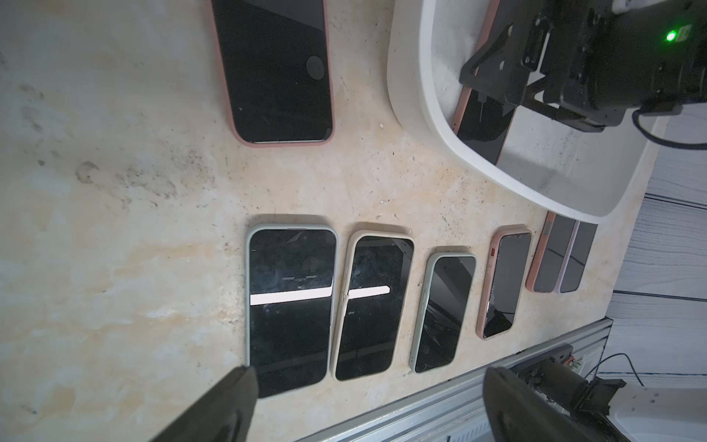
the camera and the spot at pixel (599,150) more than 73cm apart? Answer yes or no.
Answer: No
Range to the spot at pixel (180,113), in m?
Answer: 0.156
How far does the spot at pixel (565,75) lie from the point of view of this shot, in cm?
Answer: 15.8
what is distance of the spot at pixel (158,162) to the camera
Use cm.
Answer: 15.7
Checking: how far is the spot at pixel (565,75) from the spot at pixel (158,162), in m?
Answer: 0.264
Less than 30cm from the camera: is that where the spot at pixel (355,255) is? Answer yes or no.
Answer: Yes
